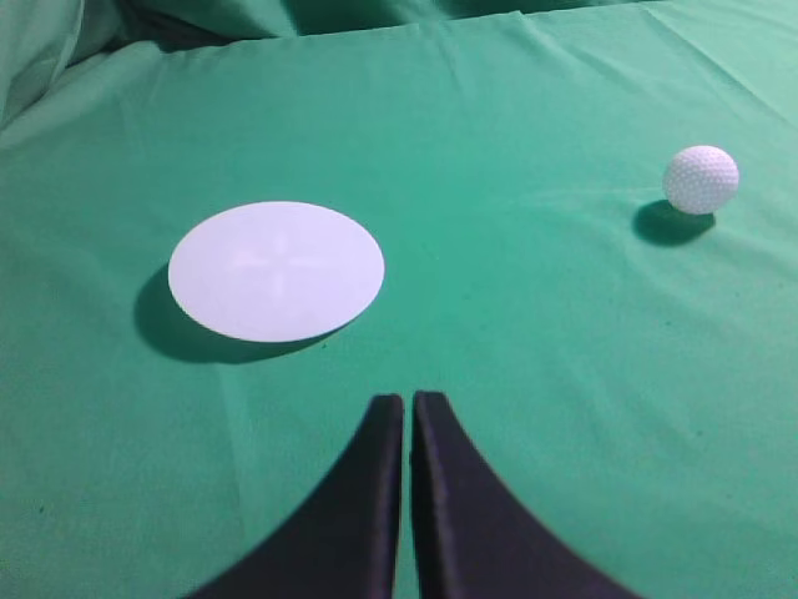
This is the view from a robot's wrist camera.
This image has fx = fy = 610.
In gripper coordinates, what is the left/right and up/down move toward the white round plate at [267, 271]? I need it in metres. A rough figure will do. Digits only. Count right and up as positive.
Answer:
(-0.08, -0.05)
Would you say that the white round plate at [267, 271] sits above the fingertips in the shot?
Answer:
Yes.
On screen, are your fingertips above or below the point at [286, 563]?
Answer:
Above.
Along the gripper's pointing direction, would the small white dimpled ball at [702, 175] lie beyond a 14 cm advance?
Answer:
Yes.
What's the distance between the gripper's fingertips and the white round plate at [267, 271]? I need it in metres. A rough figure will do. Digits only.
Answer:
0.24
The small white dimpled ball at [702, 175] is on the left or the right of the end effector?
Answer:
right
